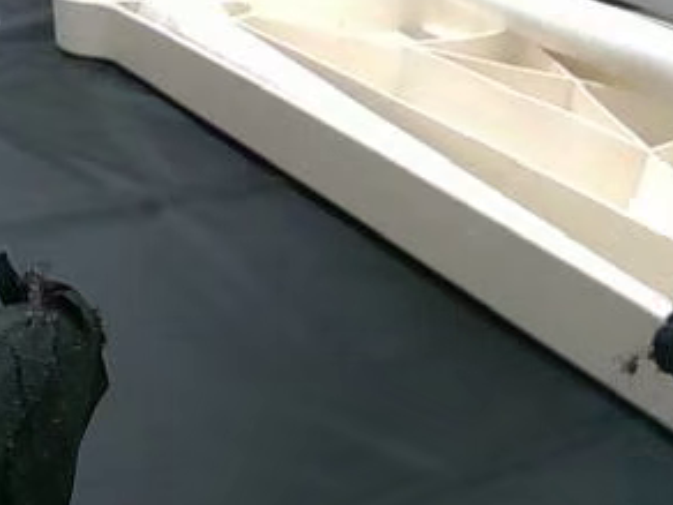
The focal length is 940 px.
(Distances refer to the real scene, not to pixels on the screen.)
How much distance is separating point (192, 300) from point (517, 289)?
0.11 m

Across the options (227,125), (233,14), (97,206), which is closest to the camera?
(97,206)

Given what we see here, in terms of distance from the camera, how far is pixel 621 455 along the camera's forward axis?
28.0 centimetres

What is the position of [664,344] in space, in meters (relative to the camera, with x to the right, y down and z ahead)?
(0.037, 0.010, 0.108)

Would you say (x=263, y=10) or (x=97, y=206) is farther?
(x=263, y=10)

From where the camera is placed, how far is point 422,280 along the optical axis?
1.179 ft

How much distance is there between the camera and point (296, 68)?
18.01 inches

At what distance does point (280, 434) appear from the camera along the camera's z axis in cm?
27.2

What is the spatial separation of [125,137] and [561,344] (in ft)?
0.77

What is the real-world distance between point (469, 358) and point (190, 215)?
0.13 m

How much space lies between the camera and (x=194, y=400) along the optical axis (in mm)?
281

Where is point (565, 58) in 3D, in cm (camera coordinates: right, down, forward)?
(12.5, -10.6, 50.5)

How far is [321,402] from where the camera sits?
287 millimetres

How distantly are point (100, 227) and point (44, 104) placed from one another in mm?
133

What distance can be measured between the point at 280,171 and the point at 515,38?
19.1 cm

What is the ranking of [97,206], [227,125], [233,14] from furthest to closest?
[233,14]
[227,125]
[97,206]

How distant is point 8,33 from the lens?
0.57 metres

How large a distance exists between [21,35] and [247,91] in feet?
0.67

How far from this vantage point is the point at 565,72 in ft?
1.59

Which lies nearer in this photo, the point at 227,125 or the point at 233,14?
the point at 227,125

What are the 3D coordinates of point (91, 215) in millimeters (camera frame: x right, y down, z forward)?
(-98, -15, 372)

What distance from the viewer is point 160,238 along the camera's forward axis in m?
0.36
